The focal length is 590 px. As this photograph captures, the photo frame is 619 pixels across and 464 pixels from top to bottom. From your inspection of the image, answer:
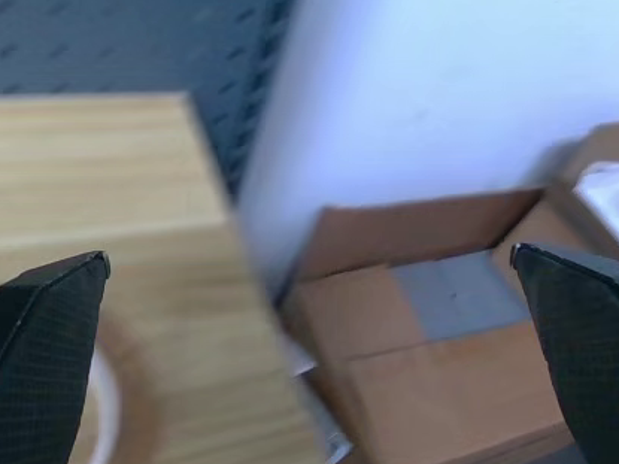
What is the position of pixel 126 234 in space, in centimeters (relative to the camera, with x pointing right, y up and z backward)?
(-9.3, -0.2, -29.1)

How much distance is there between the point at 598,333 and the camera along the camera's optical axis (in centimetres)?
8.4

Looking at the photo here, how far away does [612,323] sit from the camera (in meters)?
0.080

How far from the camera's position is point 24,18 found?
290 mm

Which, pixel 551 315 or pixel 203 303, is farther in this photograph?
pixel 203 303

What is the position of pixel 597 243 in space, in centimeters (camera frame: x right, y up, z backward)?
(40.2, -1.6, -85.9)

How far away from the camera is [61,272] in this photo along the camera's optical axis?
0.281 feet

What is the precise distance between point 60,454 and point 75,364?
0.042ft

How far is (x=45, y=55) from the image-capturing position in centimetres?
31.1

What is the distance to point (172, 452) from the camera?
0.218m

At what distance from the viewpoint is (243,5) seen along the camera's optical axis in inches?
13.60

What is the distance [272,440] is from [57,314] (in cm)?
17.2

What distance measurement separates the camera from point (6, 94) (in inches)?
12.61

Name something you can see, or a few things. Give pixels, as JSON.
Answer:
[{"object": "tape", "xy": [126, 382]}]

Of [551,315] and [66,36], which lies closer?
[551,315]

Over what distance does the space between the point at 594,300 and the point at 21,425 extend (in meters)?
0.077
